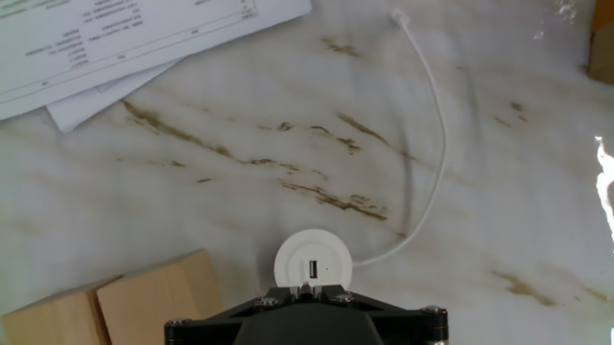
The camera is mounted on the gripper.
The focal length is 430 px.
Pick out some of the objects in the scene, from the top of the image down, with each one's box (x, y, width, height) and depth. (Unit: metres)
- white paper sheet: [0, 0, 311, 120], 0.347 m
- white cable: [353, 9, 95, 257], 0.349 m
- white paper sheet: [47, 60, 131, 73], 0.345 m
- wooden block: [98, 250, 125, 95], 0.285 m
- wooden block: [2, 277, 118, 68], 0.284 m

